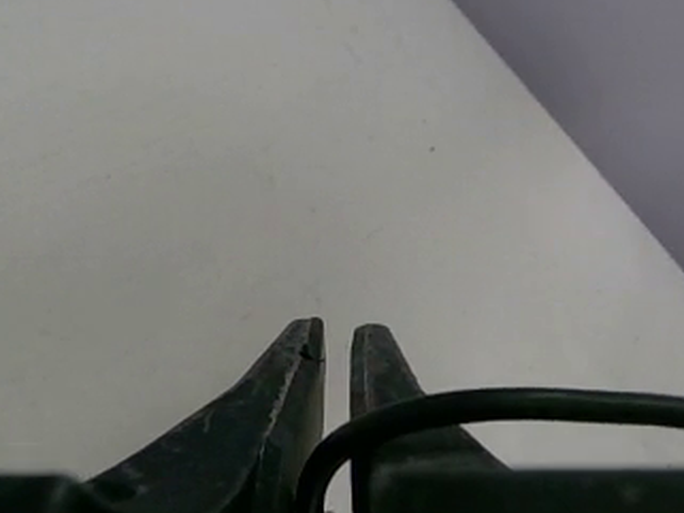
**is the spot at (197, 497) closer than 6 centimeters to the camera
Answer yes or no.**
No.

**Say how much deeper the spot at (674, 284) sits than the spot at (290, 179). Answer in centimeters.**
24.5 centimeters.

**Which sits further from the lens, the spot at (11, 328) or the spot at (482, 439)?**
The spot at (482, 439).

